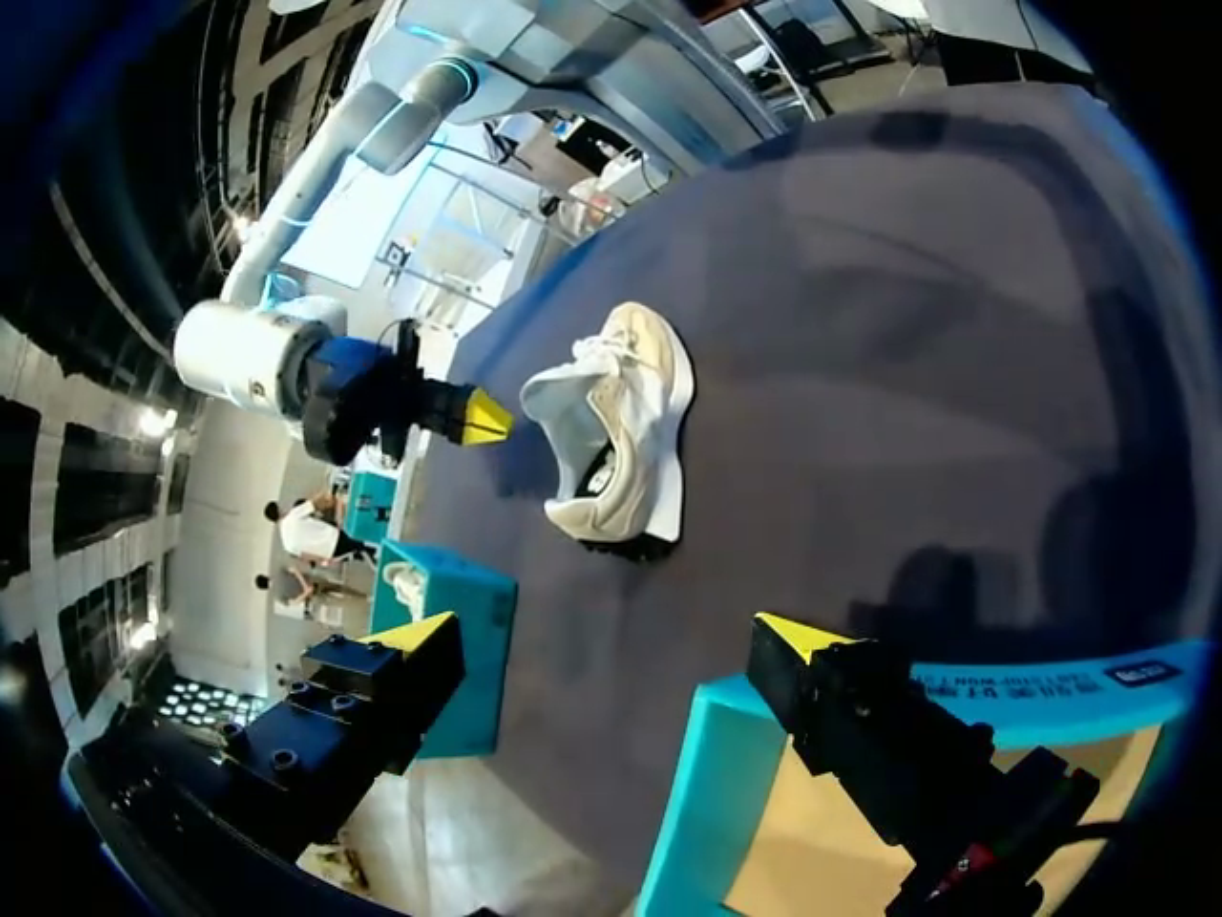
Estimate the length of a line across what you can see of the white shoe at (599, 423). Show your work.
Real span ≈ 14.1 cm
Endpoints: (539, 423), (680, 423)
Span in the image = 680 - 539 = 141 px
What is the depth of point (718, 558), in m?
0.34
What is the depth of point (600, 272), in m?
0.63
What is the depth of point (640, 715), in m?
0.35
